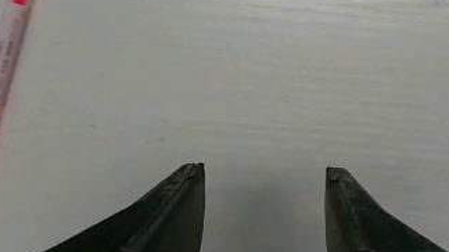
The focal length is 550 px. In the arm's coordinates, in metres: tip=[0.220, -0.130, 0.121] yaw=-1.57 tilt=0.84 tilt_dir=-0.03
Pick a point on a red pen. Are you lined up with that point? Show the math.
Red pen: pixel (13, 22)
Going straight down, the gripper lands at: (266, 143)
Error right in the image ≈ -0.120 m
Error up in the image ≈ 0.057 m
Image right, in the arm's axes = (cos(yaw), sin(yaw)) = (cos(-1.57), sin(-1.57)) = (0.001, -1.000)
Image up, in the arm's axes = (-sin(yaw), cos(yaw)) = (1.000, 0.001)
Move = error right × image right + error up × image up = -0.120 × (0.001, -1.000) + 0.057 × (1.000, 0.001) = (0.057, 0.120) m
New position = tip + move = (0.220, -0.130) + (0.057, 0.120) = (0.277, -0.010) m
Distance to move = √(0.057² + 0.120²) = 0.133 m
Lined up (within 0.02 m)? 0.133 ≥ 0.02, so no
